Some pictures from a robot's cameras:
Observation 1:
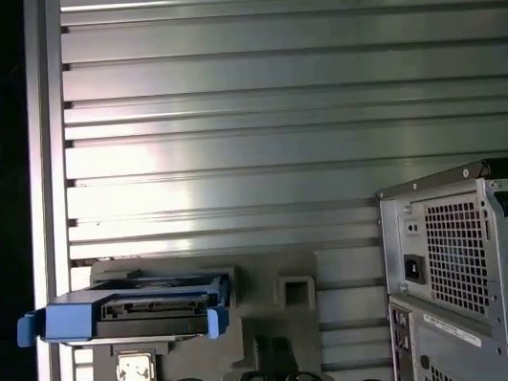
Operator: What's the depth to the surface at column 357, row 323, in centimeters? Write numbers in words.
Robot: thirty-six centimetres
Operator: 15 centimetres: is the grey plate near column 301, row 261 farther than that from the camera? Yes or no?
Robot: yes
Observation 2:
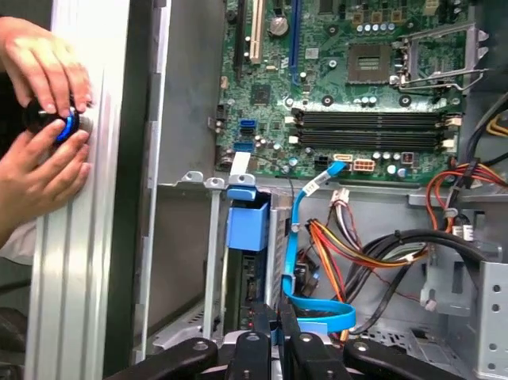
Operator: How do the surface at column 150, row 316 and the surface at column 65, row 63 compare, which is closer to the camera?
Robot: the surface at column 150, row 316
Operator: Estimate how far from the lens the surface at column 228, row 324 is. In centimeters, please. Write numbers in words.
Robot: twenty-one centimetres
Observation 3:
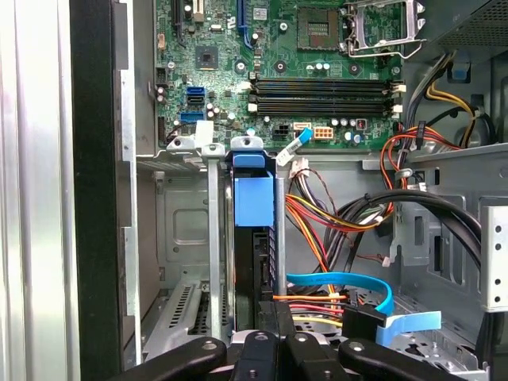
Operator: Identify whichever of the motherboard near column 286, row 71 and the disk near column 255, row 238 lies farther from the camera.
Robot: the motherboard
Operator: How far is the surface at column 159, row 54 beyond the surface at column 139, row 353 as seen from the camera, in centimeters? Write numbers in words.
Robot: fourteen centimetres
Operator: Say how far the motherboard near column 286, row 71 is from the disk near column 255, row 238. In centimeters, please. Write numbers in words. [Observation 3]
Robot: twenty centimetres
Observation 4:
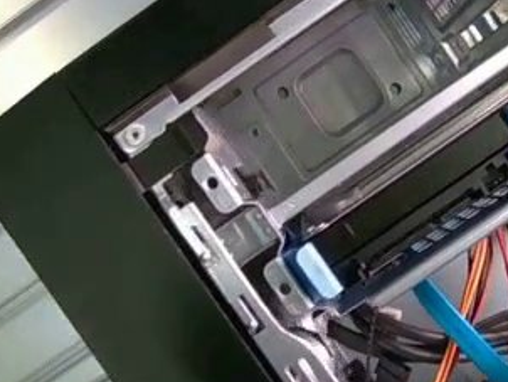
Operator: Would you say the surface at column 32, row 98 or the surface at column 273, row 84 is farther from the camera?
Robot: the surface at column 273, row 84
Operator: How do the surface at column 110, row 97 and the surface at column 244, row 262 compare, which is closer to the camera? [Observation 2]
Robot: the surface at column 244, row 262
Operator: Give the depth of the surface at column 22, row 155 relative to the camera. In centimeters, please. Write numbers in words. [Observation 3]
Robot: thirty-one centimetres
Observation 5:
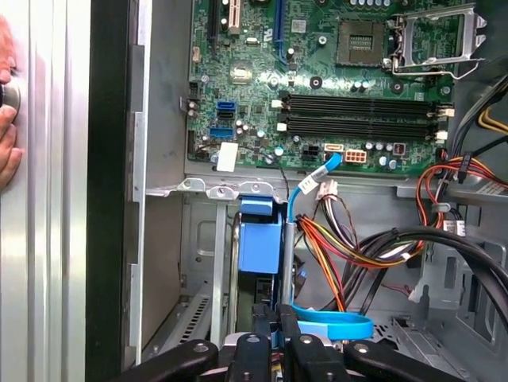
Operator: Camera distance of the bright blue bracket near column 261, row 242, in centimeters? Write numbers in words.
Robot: seventeen centimetres
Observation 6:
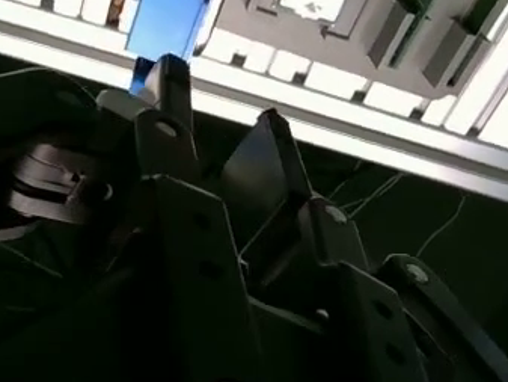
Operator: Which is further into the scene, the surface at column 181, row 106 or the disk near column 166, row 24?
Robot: the disk near column 166, row 24
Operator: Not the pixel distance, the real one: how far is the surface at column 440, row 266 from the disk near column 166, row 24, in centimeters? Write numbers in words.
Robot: one hundred fifty-three centimetres
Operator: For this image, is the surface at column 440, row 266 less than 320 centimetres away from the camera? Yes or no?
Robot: yes
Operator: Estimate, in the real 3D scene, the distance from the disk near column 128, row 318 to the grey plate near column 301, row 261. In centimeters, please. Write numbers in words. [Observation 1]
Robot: nineteen centimetres
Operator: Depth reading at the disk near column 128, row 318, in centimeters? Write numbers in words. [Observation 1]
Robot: twenty-one centimetres
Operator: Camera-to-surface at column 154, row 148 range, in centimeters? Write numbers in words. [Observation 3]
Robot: thirty centimetres
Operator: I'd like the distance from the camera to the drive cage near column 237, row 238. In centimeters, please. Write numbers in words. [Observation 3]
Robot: seventeen centimetres
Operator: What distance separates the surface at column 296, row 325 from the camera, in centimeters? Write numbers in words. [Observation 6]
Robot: nine centimetres
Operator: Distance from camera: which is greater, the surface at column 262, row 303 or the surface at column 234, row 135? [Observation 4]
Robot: the surface at column 234, row 135
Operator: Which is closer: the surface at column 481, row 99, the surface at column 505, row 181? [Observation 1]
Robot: the surface at column 505, row 181
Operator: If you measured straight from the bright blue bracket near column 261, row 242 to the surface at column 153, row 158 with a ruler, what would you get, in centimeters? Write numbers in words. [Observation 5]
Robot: twelve centimetres
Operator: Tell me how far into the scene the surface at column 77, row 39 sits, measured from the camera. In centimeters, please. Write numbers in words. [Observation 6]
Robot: thirty-five centimetres
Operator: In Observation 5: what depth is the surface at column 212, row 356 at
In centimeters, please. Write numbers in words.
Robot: ten centimetres
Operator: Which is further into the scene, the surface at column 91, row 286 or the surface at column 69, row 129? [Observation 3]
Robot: the surface at column 69, row 129
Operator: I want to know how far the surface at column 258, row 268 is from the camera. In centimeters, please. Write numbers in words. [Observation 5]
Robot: seventeen centimetres
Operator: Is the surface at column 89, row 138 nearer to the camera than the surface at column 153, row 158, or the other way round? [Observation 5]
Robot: the surface at column 89, row 138
